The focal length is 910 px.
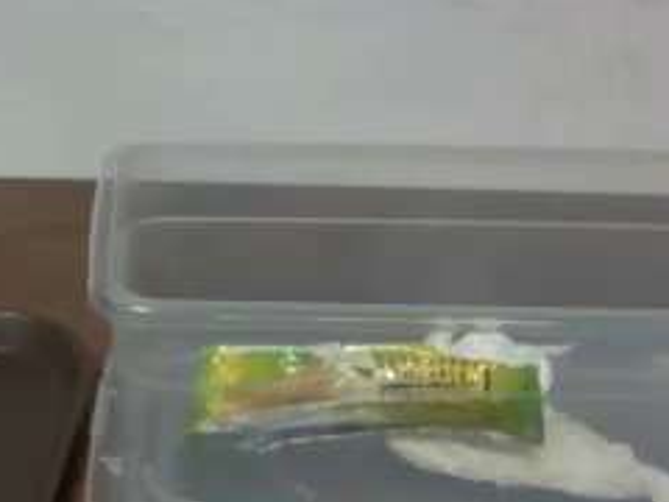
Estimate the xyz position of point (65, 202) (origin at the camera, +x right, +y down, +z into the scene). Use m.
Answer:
(-0.173, -0.032, 0.567)

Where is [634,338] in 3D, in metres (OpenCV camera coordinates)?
(0.100, 0.031, 0.335)

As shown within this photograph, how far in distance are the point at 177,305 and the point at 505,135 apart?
1.274 feet

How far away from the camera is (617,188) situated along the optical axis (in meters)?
0.427

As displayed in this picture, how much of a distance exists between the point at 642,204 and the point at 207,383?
21.1 centimetres

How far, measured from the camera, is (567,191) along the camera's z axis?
423mm

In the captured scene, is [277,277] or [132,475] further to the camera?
[277,277]

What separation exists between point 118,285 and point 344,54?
13.35 inches

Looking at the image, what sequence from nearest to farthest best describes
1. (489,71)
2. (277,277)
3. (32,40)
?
(277,277) → (32,40) → (489,71)

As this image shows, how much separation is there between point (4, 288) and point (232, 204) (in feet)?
0.540

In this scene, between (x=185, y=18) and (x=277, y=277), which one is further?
(x=185, y=18)

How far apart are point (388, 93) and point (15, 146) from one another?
244 mm

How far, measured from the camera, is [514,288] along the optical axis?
434 mm

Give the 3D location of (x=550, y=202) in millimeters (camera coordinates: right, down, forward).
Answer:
(92, -21, 425)

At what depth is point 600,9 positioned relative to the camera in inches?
23.10

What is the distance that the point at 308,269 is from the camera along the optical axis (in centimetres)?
40.0

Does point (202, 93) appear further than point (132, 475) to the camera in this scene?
Yes

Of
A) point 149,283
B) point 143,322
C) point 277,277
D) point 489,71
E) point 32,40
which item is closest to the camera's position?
point 143,322

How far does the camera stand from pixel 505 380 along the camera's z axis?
353 mm

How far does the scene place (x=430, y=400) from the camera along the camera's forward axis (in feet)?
1.147

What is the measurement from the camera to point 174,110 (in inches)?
22.85

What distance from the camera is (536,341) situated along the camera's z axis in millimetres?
346

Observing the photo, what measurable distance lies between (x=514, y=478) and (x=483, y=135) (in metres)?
0.310
